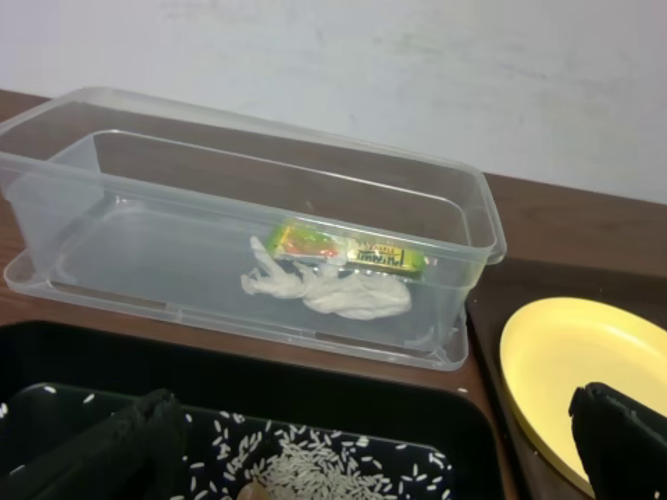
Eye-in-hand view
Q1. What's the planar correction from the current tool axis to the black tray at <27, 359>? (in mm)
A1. 183mm to the left, 83mm down

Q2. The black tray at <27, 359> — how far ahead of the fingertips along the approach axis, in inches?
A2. 4.5in

